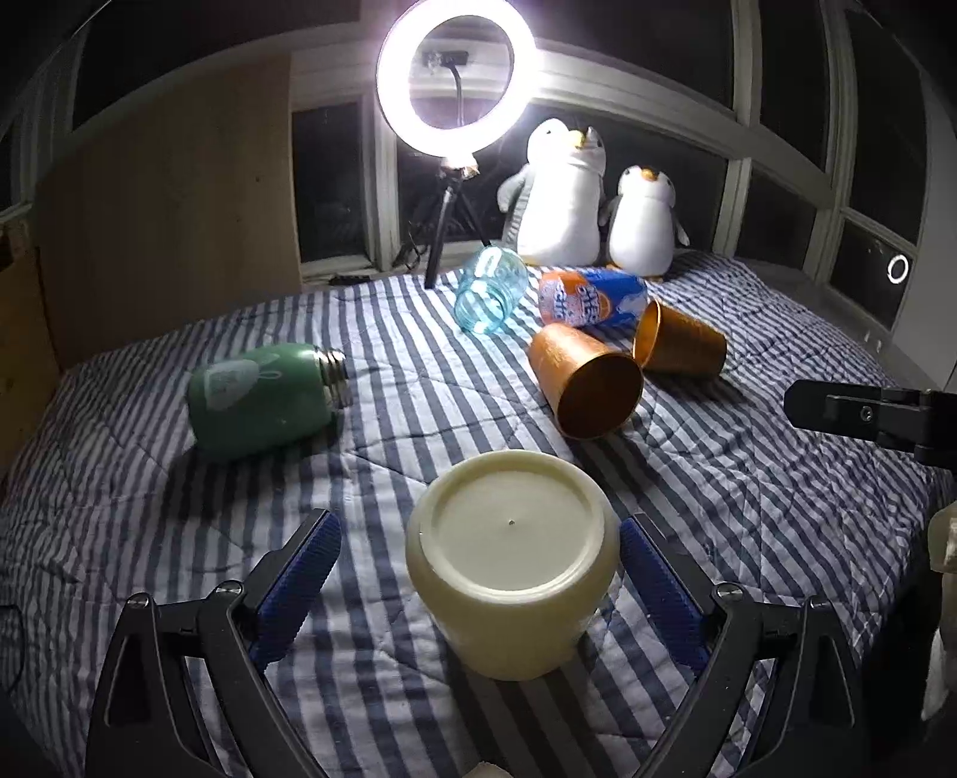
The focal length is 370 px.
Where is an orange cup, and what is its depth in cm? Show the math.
Position in the image: (593, 385)
Opposite edges: (544, 394), (630, 356)
Size in the image = √((630 − 544)² + (394 − 356)²) = 94 px
Actual size ≈ 6.8 cm
Depth = focal length × actual size / size in the image = 370 × 6.8 / 94 = 26.8 cm
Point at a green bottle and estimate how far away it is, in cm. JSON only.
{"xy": [264, 398], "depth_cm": 22.1}
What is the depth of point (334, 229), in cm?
57.0
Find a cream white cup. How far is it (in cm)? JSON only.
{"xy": [509, 538], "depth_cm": 11.0}
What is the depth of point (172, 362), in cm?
35.1
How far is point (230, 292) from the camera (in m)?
0.43
